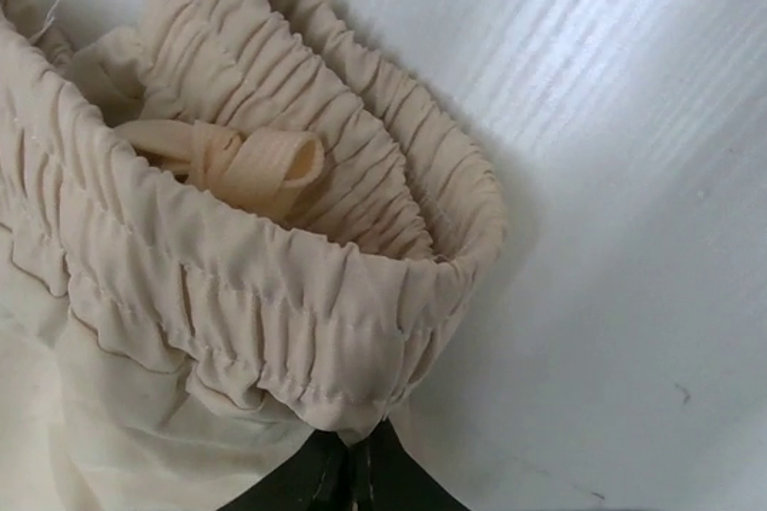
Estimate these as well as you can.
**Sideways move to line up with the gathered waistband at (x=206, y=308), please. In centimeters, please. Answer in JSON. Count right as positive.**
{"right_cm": -3.0}

